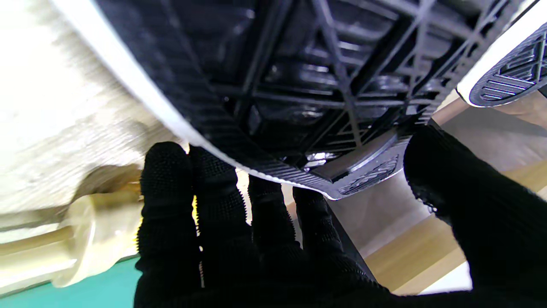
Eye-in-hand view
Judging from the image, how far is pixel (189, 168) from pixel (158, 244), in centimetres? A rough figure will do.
About 3 cm.
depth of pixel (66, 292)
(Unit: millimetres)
The camera is 180 mm from pixel (66, 292).
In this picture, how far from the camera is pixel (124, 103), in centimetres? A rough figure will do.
I'd estimate 9 cm.
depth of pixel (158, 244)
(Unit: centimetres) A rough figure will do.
I'd say 7 cm.
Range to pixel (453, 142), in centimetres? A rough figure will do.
Maybe 7 cm.
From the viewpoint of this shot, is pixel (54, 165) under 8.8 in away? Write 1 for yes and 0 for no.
1
